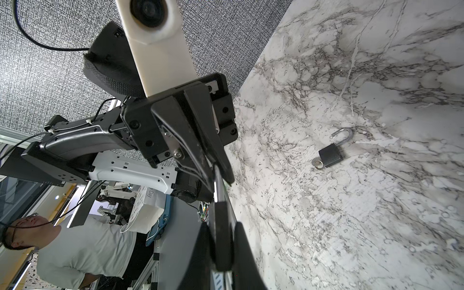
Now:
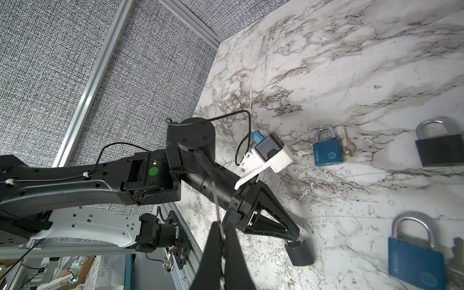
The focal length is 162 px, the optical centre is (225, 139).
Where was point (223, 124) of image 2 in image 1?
[294, 90]
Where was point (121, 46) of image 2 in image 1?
out of view
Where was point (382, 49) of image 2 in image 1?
out of view
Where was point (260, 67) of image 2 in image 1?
[389, 9]
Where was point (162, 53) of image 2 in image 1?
out of view
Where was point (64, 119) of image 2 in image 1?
hidden
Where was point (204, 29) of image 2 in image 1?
out of view
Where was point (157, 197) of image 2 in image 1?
moved
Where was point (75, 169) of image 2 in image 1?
moved
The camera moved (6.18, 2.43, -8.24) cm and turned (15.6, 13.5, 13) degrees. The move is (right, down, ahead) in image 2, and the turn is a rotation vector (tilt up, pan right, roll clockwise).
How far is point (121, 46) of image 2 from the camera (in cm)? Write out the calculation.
In image 1: out of view, so can't triangulate
Estimated depth ≈ 65.3 cm
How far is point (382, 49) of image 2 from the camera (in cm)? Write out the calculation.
In image 1: out of view, so can't triangulate
Estimated depth ≈ 25.0 cm
